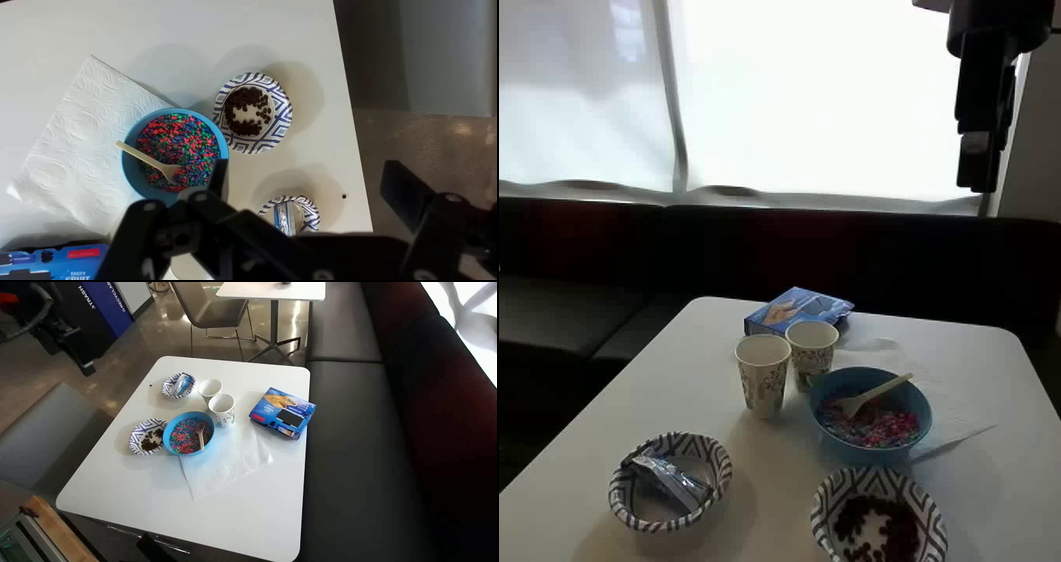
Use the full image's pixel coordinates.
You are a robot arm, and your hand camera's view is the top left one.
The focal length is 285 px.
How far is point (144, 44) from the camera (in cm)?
48.2
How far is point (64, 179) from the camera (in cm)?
50.7
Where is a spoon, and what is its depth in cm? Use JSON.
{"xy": [144, 157], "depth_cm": 47.0}
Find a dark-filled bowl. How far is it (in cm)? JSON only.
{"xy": [281, 127], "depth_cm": 54.6}
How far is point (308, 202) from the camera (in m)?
0.591
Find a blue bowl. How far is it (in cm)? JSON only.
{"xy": [135, 177], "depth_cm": 48.4}
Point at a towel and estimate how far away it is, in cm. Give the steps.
Pixel: (78, 147)
Opposite edges: (60, 216), (139, 86)
Size in pixels = sqrt((139 - 60)^2 + (216 - 86)^2) = 152 px
Physical size: about 28.2 cm
Depth = focal length * physical size / size in pixels = 285 * 28.2 / 152 = 52.9 cm
